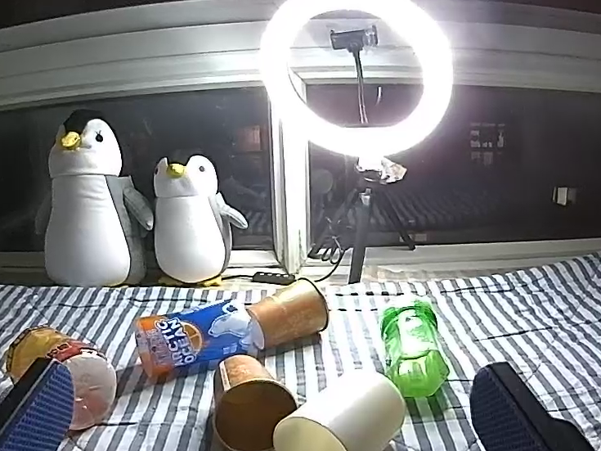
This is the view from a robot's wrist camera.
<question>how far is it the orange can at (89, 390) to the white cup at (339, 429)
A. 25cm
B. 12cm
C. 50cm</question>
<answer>A.</answer>
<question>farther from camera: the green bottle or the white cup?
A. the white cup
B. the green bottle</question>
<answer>B.</answer>
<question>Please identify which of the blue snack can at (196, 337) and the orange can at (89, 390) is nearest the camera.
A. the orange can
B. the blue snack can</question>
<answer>A.</answer>
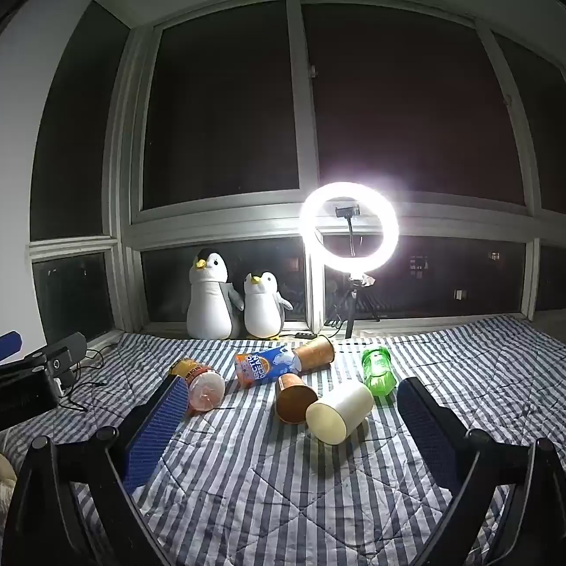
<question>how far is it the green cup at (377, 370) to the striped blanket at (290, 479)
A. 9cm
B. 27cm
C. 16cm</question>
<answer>B.</answer>
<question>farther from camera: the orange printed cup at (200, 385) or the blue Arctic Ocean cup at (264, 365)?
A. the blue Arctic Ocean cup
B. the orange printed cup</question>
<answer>A.</answer>
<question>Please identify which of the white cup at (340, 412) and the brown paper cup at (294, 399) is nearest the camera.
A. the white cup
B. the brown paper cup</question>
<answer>A.</answer>
